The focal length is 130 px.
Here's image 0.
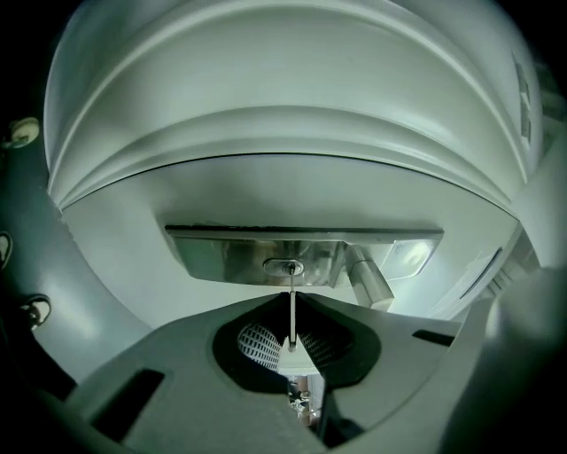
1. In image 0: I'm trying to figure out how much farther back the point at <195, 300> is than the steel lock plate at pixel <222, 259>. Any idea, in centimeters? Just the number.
6.9
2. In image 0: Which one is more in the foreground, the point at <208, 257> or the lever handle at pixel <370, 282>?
lever handle at pixel <370, 282>
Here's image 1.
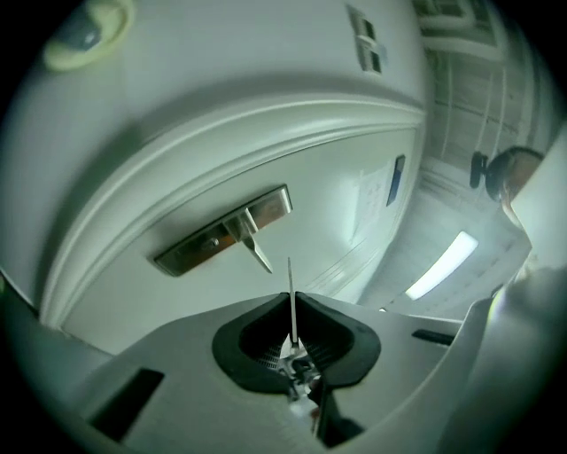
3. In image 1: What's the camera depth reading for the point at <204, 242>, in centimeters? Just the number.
25.1
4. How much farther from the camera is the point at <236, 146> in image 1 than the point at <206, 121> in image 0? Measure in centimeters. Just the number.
12.5
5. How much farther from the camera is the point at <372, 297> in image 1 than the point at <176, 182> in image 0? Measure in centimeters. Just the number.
214.9
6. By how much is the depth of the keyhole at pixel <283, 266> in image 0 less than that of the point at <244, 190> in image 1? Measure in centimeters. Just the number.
13.8
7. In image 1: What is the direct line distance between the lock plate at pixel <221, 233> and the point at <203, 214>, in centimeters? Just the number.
5.5
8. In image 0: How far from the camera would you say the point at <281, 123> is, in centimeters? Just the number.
7.7
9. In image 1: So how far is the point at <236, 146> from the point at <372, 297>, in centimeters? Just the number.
314.8
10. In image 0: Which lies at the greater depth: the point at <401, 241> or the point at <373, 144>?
point at <401, 241>
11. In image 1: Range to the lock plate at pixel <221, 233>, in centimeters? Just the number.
26.4
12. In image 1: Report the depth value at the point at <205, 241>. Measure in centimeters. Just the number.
25.2
